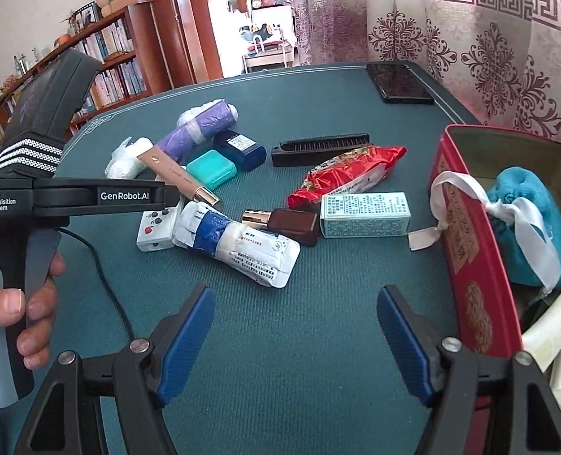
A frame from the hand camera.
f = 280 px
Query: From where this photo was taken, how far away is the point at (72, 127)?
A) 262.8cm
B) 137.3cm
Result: B)
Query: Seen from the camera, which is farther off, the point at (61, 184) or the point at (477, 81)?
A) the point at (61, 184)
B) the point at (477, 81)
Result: B)
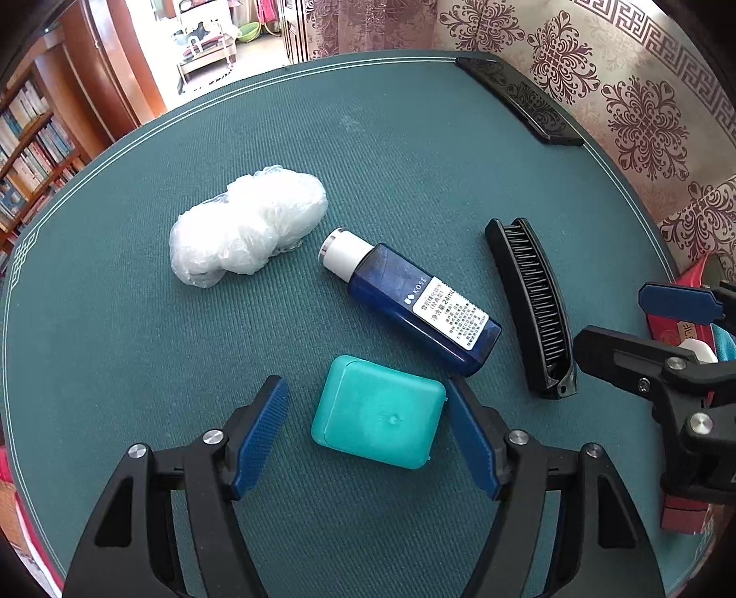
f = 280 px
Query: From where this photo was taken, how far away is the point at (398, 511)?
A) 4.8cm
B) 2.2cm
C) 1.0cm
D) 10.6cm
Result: D)
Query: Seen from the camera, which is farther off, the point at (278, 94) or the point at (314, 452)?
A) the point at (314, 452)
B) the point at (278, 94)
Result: B)
